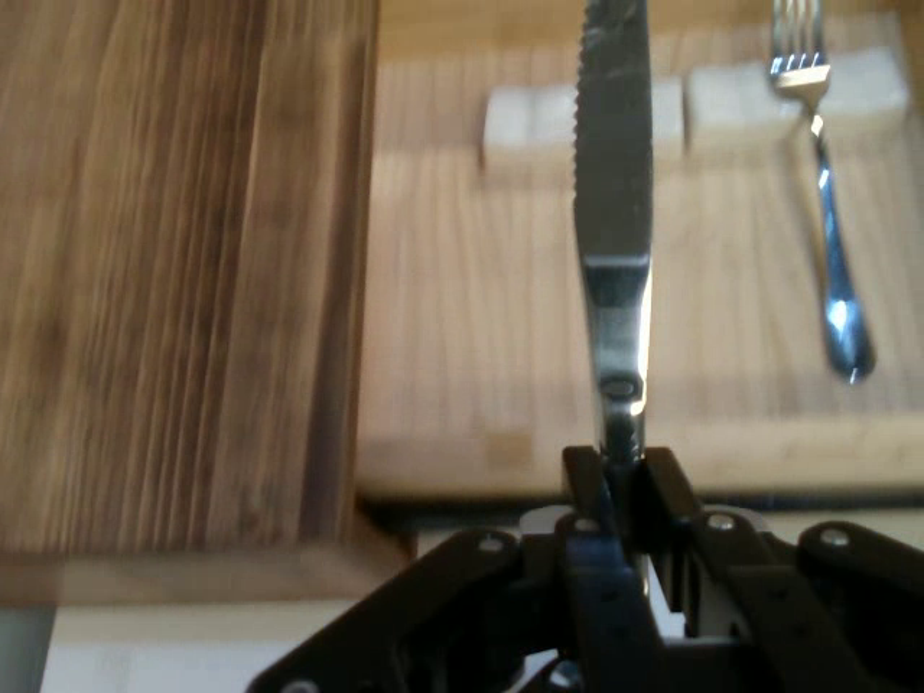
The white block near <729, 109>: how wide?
Roughly 5.2 centimetres.

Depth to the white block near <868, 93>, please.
Around 44.6 centimetres.

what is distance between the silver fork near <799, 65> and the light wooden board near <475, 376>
Just about 23.0 centimetres.

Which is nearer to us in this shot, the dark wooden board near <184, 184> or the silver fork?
The dark wooden board.

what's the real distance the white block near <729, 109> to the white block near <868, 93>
I get 6.8 centimetres.

